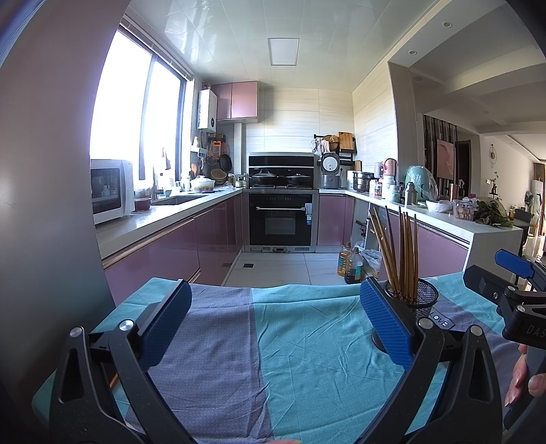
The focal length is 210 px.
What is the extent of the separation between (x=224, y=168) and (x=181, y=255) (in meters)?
2.03

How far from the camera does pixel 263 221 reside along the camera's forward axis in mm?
2516

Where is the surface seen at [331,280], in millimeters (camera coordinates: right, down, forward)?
(538, 570, 1871)

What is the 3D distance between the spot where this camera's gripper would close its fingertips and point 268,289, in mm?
316

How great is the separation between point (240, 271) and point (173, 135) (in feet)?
5.45

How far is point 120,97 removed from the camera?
1.03 m

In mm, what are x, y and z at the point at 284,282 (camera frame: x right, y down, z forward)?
(93, 574, 1857)

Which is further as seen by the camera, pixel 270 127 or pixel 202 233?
pixel 270 127

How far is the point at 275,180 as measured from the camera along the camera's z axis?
2.59m

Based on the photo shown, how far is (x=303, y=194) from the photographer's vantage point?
95.42 inches

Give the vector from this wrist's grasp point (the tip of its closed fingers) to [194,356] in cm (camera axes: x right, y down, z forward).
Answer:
(-11.1, 15.7, 10.5)

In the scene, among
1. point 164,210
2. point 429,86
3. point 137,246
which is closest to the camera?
point 137,246

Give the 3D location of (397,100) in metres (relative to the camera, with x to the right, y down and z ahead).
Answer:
(1.165, -1.128, 1.498)

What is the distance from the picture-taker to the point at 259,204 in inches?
97.44

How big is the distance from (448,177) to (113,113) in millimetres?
4252

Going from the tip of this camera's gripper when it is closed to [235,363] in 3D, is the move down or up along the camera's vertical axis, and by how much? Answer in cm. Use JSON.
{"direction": "down", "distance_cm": 15.9}

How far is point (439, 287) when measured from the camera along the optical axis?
378 millimetres

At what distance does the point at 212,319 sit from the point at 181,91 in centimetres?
253.7

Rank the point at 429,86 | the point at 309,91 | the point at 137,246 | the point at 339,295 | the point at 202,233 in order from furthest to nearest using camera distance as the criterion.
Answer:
the point at 309,91, the point at 429,86, the point at 202,233, the point at 137,246, the point at 339,295

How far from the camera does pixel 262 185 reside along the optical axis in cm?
259.0

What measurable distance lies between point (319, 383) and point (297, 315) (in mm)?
144

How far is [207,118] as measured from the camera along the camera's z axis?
7.326 feet

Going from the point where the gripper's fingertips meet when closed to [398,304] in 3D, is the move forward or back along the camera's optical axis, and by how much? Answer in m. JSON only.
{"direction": "back", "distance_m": 0.052}

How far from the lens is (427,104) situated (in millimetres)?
2187

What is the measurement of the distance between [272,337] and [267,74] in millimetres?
2772

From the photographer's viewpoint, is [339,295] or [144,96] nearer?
[339,295]
